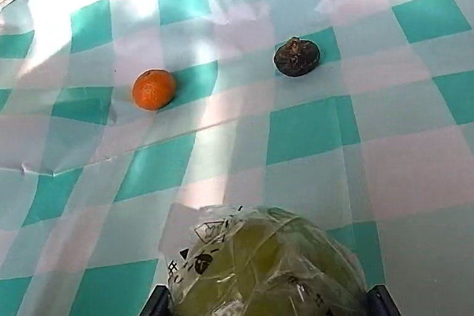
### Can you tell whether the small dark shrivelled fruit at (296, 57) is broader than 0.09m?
no

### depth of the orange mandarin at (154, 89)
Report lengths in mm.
318mm

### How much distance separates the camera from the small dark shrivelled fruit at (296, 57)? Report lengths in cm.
27.7cm

